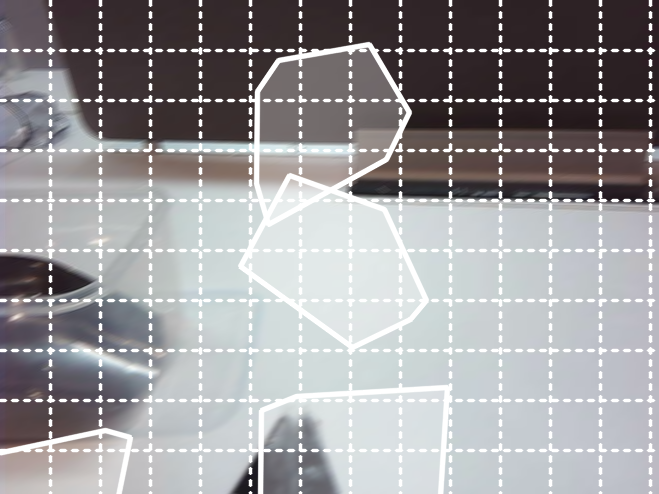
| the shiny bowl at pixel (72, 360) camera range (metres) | 0.259 |
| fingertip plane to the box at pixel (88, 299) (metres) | 0.114 |
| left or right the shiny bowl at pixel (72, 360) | left |
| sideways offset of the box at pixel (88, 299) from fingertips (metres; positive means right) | -0.112 |
